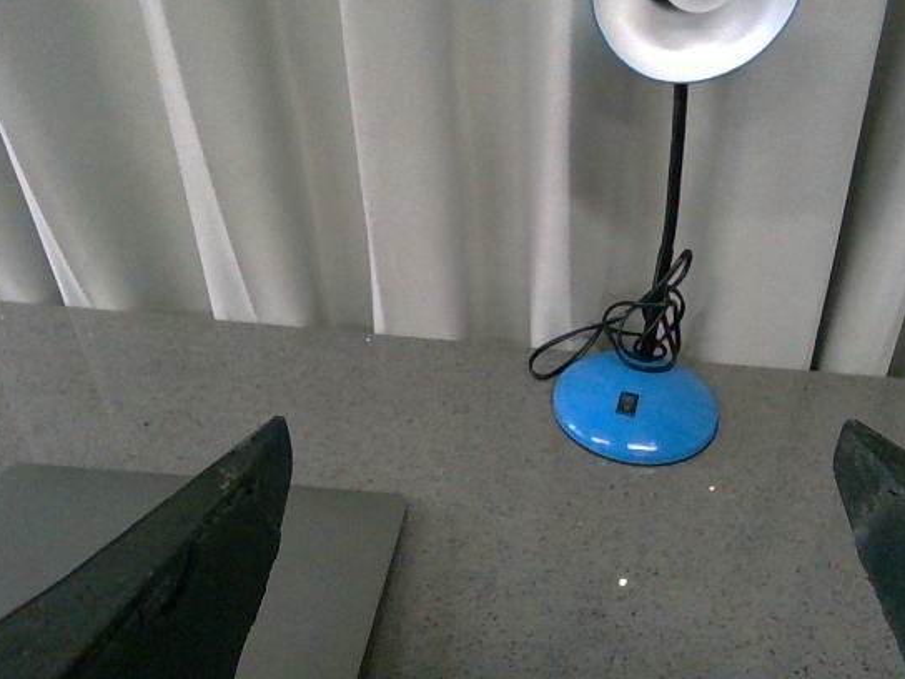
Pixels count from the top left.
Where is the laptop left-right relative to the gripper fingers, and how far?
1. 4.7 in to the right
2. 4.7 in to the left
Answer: 2.
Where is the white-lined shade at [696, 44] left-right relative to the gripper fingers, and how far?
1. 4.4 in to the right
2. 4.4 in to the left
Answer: 1.
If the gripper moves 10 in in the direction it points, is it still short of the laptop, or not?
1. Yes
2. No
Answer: 2.
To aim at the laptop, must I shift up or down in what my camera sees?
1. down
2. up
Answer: 1.
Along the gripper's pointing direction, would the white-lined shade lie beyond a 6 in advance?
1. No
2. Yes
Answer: 2.
